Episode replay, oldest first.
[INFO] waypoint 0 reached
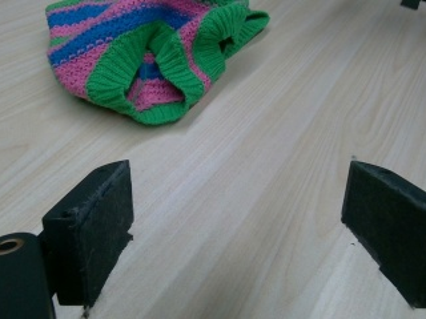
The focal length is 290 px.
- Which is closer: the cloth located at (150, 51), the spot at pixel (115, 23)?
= spot at pixel (115, 23)
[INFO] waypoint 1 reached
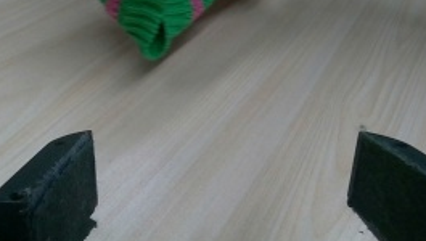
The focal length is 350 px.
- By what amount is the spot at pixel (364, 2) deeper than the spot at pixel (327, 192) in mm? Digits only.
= 147
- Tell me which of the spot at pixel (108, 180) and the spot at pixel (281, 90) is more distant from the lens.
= spot at pixel (281, 90)
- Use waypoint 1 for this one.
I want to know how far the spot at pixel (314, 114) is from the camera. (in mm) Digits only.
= 219
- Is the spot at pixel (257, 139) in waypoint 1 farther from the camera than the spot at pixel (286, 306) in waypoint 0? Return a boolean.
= True
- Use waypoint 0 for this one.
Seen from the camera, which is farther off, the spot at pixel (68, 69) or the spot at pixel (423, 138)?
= spot at pixel (423, 138)
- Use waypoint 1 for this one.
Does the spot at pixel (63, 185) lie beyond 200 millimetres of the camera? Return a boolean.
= False
